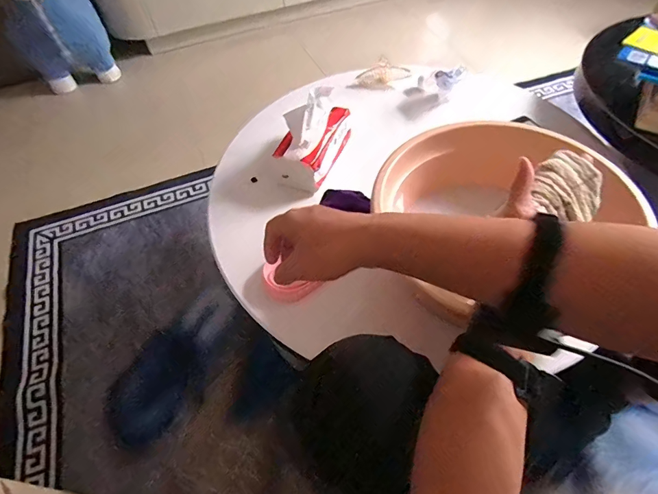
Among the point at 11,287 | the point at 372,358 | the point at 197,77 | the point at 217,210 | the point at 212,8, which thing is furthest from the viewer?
the point at 197,77

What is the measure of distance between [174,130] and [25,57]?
0.647 meters

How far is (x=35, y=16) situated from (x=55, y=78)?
0.319 metres

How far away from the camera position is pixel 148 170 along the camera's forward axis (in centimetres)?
200.5

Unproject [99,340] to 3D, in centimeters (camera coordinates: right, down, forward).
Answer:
(-61.8, 25.2, 106.1)

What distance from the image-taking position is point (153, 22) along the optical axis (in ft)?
5.868

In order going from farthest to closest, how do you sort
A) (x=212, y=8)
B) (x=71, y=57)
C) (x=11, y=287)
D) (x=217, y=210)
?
(x=212, y=8) > (x=71, y=57) > (x=11, y=287) > (x=217, y=210)

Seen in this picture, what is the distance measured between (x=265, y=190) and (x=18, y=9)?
1.380 meters

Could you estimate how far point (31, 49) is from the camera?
1.560 meters

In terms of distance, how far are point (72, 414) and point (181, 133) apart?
1.521 meters

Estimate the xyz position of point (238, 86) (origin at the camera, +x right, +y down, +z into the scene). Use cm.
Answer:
(-48.6, -86.3, 212.8)

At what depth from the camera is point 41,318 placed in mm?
1097

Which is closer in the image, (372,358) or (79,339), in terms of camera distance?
(372,358)

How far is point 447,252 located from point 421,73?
74.8 cm

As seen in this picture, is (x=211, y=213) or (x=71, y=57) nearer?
(x=211, y=213)

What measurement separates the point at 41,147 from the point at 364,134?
5.236ft

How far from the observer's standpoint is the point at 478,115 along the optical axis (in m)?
1.052

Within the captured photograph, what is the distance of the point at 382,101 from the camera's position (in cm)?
89.9

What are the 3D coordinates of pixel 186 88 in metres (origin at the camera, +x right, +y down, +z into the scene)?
(-0.734, -0.811, 2.025)

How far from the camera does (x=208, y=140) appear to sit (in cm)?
216.0

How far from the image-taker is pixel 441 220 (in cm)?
29.2

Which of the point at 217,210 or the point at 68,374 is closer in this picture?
the point at 217,210

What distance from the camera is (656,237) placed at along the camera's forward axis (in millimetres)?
258
